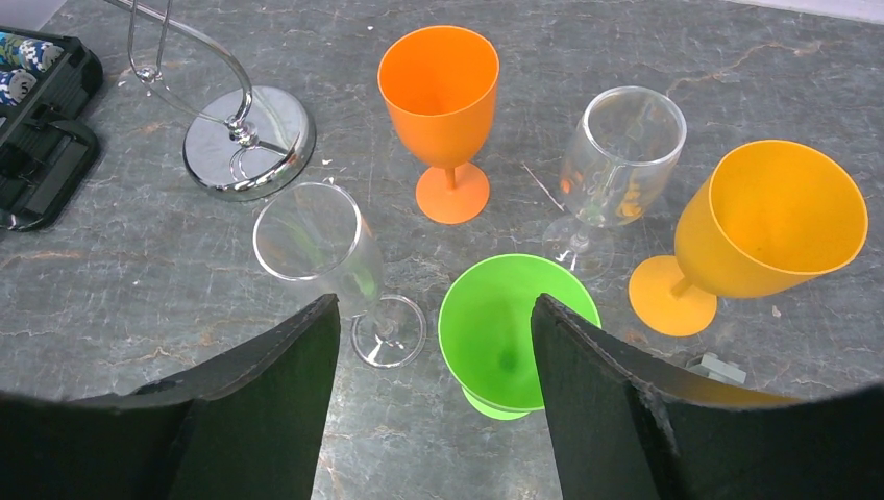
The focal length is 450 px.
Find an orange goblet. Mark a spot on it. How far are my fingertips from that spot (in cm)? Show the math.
Where the fingertips would meet: pixel (434, 302), depth ≈ 15.0 cm
Orange goblet: pixel (440, 65), depth ≈ 34.5 cm
Forward = object depth − fingertip depth = 34.5 − 15.0 = 19.5 cm
Right of the fingertips ≈ 0.2 cm
Down from the fingertips ≈ -16.0 cm
Distance = √(forward² + right² + down²) = √(19.5² + 0.2² + (-16.0)²) = 25.2 cm
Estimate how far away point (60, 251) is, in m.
0.47
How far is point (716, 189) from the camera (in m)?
0.29
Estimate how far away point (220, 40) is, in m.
0.58
